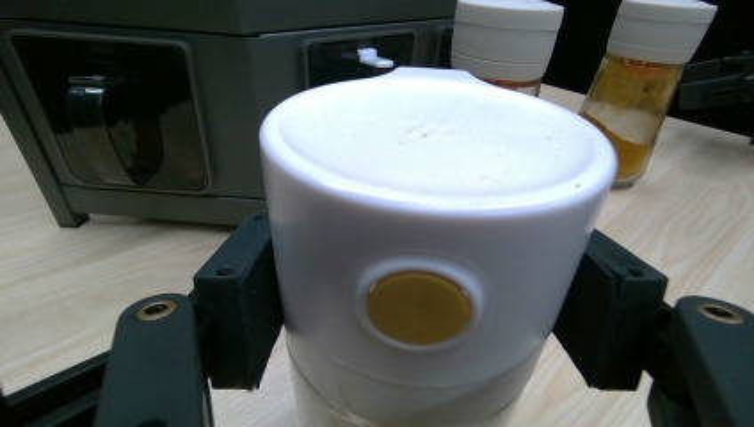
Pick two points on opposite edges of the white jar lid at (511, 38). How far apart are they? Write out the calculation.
Physical size ≈ 5.9 cm
Opposite edges: (453, 33), (554, 43)
Apparent size = √((554 - 453)² + (43 - 33)²) = 101 px
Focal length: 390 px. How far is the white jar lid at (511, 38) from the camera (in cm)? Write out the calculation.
Distance from the camera = focal length · physical size / apparent size = 390 · 5.9 / 101 = 22.8 cm
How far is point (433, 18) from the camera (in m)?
0.265
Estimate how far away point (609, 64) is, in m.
0.287
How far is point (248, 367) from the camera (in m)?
0.072
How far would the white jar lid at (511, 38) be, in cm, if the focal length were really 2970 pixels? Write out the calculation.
Distance from the camera = focal length · physical size / apparent size = 2970 · 5.9 / 101 = 173.5 cm
